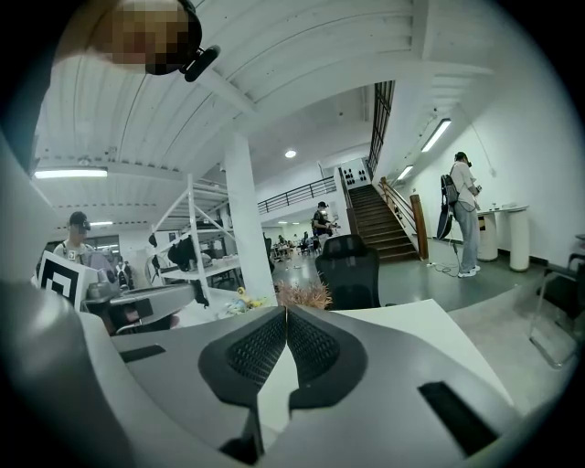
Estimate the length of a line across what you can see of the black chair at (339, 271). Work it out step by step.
Real size ≈ 47.2 cm
Edges: (318, 272), (378, 271)
Apparent size = √((378 − 318)² + (272 − 271)²) = 60 px
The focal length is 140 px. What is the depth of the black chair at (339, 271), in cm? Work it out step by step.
Depth = focal length × real size ÷ apparent size = 140 × 47.2 ÷ 60 = 110.1 cm
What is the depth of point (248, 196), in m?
1.491
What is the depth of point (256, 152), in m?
5.537
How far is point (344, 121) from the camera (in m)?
4.405
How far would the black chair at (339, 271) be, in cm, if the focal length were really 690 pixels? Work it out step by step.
Depth = focal length × real size ÷ apparent size = 690 × 47.2 ÷ 60 = 542.8 cm
